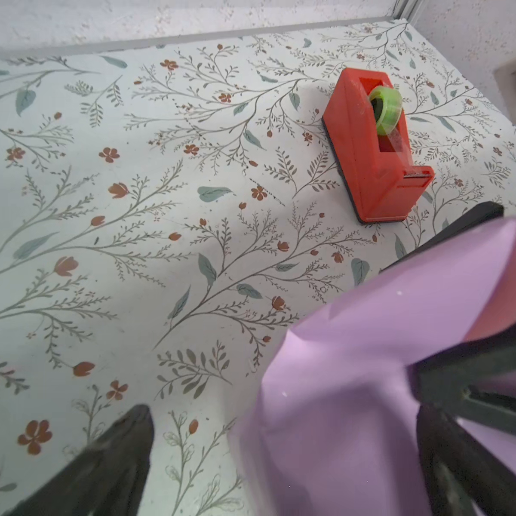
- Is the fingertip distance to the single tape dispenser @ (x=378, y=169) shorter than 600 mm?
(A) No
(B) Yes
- B
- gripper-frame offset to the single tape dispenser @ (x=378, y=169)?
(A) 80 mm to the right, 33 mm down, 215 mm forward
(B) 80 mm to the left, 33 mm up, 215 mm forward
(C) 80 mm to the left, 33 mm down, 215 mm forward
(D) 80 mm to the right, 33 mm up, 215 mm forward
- D
